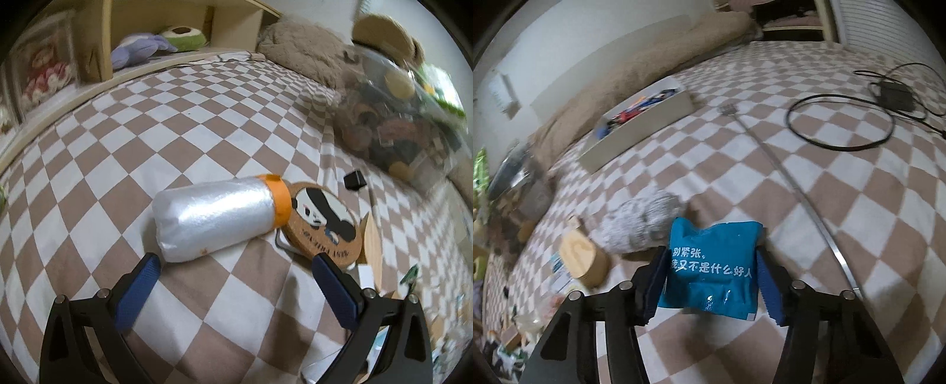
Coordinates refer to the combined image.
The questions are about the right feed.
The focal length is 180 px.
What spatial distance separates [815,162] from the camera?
0.145 metres

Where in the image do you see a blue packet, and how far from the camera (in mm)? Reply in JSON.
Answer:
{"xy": [712, 266], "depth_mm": 102}

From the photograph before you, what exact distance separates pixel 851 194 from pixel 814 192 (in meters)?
0.033

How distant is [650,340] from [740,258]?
3.57 inches

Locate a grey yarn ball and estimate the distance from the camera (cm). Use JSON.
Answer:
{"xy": [641, 224], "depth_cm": 12.9}

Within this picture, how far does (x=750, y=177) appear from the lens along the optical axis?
16.2cm

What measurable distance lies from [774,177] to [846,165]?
0.235 feet

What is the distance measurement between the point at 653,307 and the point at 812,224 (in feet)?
0.369

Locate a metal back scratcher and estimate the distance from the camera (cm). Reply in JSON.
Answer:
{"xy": [792, 180], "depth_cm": 14.2}

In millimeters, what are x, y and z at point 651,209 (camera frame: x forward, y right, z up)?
(133, -45, -4)

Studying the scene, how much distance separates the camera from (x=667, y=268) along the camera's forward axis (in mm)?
104

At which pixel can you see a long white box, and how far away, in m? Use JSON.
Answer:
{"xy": [650, 124], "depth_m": 0.309}

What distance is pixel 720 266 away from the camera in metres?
0.102

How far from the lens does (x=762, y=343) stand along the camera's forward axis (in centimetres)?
7.9

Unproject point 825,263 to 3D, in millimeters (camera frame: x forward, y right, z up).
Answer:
(94, 72, -38)

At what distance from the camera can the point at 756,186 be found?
15.3 centimetres

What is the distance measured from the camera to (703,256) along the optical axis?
106mm

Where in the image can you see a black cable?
[839, 121]

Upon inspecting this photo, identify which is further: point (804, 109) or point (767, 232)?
point (804, 109)

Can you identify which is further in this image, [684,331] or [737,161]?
[737,161]

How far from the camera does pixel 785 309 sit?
0.063 meters

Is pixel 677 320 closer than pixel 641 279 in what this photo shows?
No
